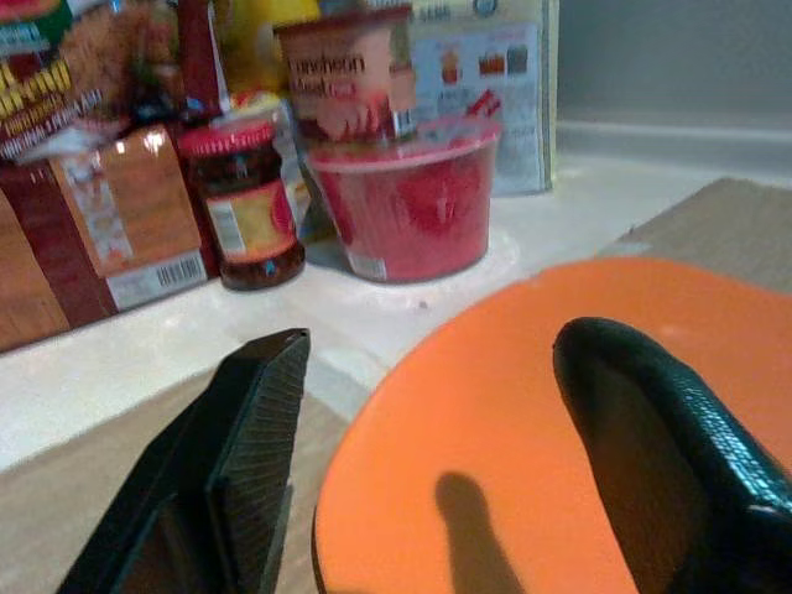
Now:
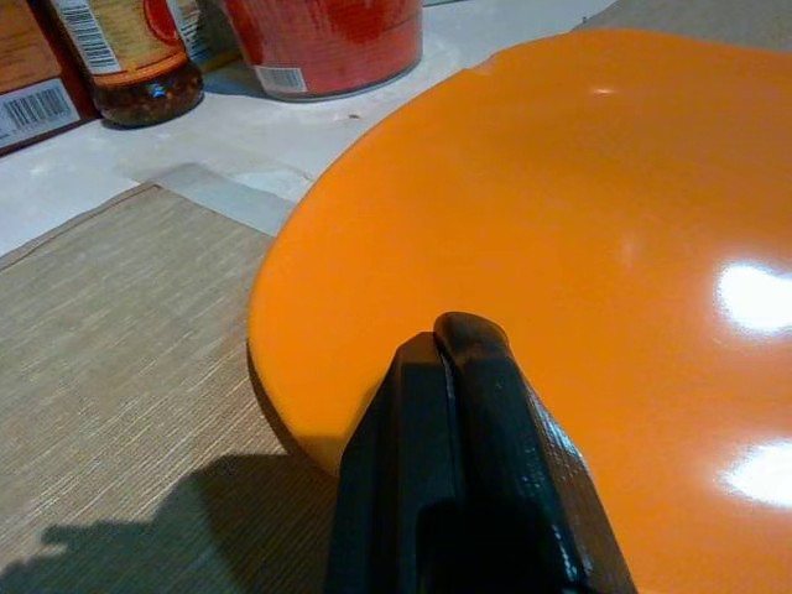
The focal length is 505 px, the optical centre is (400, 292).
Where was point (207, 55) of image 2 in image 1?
[310, 231]
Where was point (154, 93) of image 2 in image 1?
[267, 269]
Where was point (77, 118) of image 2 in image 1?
[205, 278]
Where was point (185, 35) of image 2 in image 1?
[297, 219]
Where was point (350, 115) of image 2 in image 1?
[421, 303]
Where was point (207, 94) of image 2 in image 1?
[306, 265]
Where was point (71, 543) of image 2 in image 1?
out of view
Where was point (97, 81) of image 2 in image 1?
[227, 258]
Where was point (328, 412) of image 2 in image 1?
out of view
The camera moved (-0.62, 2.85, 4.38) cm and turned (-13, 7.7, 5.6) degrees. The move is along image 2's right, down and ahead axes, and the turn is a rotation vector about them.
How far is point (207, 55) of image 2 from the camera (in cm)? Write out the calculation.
Match in image 1: (310, 231)
Lens distortion: small
Without the rotation = (310, 231) rotated by (13, -7.7, -5.6) degrees = (218, 119)
Disparity in y = 119 − 55 = 64 px
Pixels from centre = 119 − 292 = -173 px
Depth = (focal length × move down − pixels from centre × move ahead) ÷ disparity = (505 × 2.85 − (-173) × 4.38) ÷ 64 = (1439.25 − (-757.74)) ÷ 64 = 2196.99 ÷ 64 = 34.3 cm
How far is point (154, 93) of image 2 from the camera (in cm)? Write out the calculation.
Match in image 1: (267, 269)
Lens distortion: small
Without the rotation = (267, 269) rotated by (13, -7.7, -5.6) degrees = (177, 165)
Disparity in y = 165 − 93 = 72 px
Pixels from centre = 165 − 292 = -127 px
Depth = (focal length × move down − pixels from centre × move ahead) ÷ disparity = (505 × 2.85 − (-127) × 4.38) ÷ 72 = (1439.25 − (-556.26)) ÷ 72 = 1995.51 ÷ 72 = 27.7 cm
